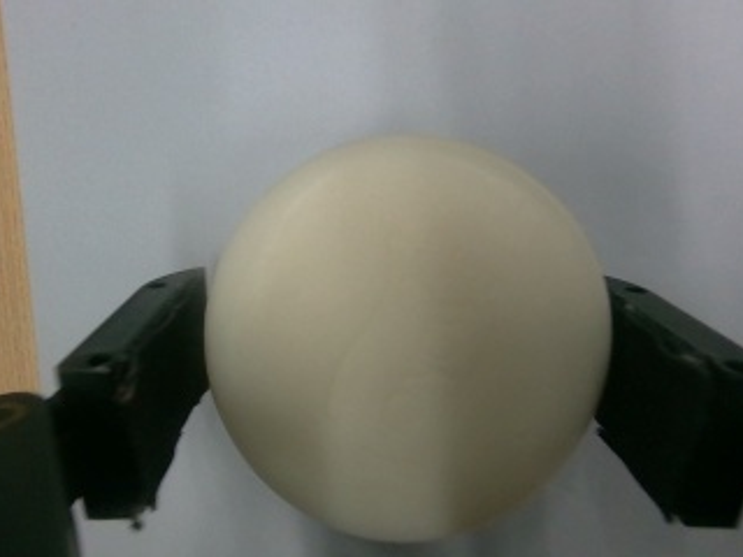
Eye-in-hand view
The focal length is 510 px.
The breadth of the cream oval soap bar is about 0.056 meters.
